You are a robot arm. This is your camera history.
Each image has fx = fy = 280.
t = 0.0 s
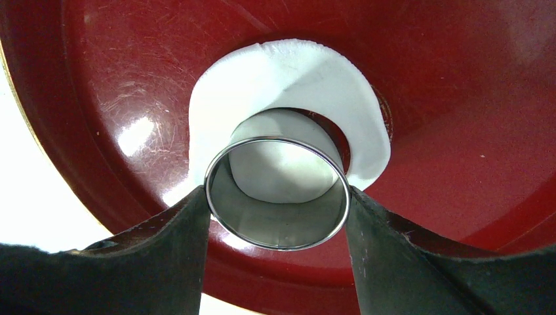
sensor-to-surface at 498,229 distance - 16.3 centimeters
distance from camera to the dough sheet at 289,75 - 13.3 centimeters
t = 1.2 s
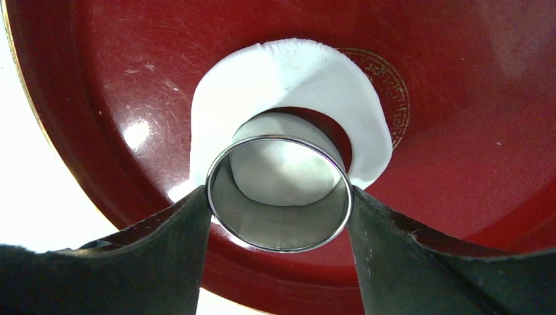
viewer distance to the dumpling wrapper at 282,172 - 15.8 centimeters
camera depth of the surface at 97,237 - 22.6 centimeters
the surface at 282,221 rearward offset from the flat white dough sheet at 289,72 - 2.6 centimeters
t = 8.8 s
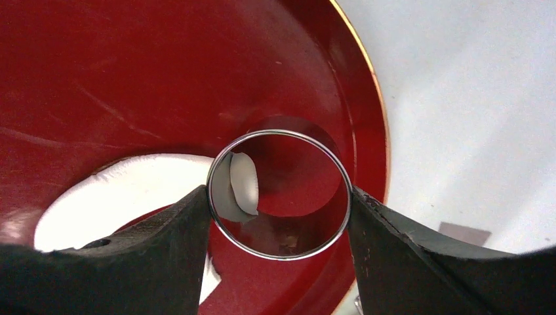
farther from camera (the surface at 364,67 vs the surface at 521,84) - the surface at 521,84
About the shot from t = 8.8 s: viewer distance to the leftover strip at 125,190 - 15.0 centimeters
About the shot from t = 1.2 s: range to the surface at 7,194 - 21.2 centimeters
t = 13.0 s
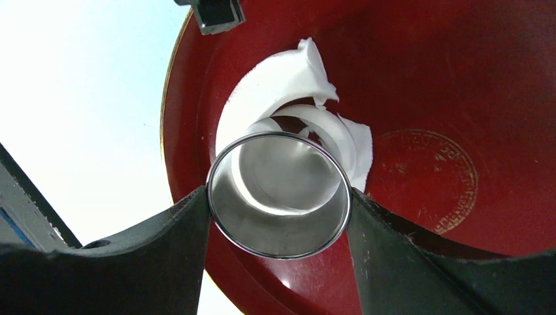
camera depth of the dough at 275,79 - 15.1 centimeters
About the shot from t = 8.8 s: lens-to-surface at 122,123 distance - 14.4 centimeters
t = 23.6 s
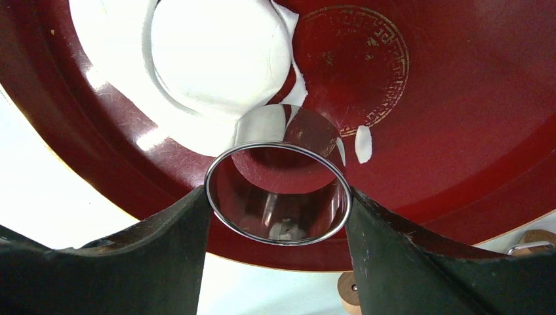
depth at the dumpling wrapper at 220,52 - 12.7 centimeters
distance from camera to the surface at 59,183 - 20.3 centimeters
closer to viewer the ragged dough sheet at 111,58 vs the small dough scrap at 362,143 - the ragged dough sheet
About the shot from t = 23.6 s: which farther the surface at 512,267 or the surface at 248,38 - the surface at 248,38
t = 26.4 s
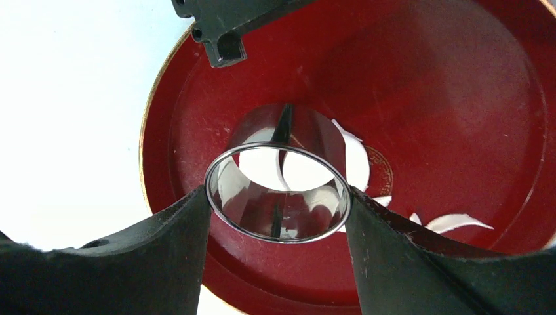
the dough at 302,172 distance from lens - 21.8 centimeters
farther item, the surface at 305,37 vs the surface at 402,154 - the surface at 402,154
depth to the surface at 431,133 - 20.1 centimeters
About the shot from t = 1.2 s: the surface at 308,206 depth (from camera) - 16.6 centimeters
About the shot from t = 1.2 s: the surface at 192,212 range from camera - 11.2 centimeters
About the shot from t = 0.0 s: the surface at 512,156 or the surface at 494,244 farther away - the surface at 494,244
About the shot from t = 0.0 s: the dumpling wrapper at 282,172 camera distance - 15.6 centimeters
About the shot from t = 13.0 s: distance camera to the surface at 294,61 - 14.3 centimeters
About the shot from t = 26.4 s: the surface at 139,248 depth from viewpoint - 7.0 centimeters
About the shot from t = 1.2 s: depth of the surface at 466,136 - 14.5 centimeters
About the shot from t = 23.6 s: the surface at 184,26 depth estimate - 12.0 centimeters
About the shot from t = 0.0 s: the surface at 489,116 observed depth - 13.4 centimeters
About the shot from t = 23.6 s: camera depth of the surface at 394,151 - 17.0 centimeters
